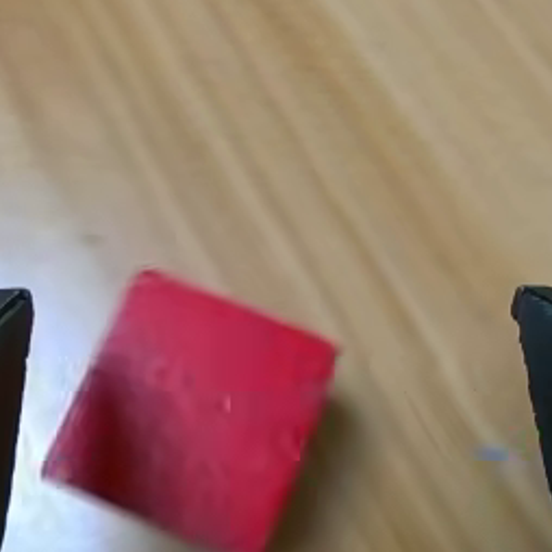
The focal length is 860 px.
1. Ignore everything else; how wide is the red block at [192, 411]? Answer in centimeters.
3.8 cm
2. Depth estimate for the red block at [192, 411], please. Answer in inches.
5.6 in
